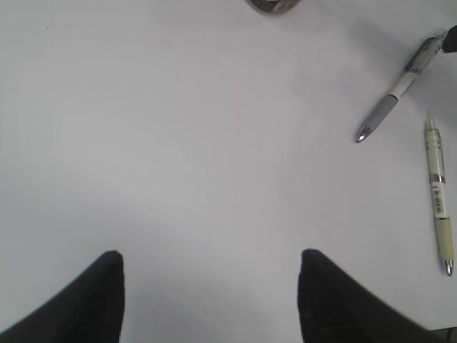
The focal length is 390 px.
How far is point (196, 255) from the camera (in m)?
0.306
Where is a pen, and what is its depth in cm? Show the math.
Position in the image: (433, 138)
Edges: (430, 116), (448, 275)
Size in the image = √((448 - 430)² + (275 - 116)²) = 160 px
True size ≈ 14.6 cm
Depth = focal length · true size / size in the image = 390 · 14.6 / 160 = 35.6 cm
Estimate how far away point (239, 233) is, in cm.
31.5
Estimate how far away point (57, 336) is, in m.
0.074
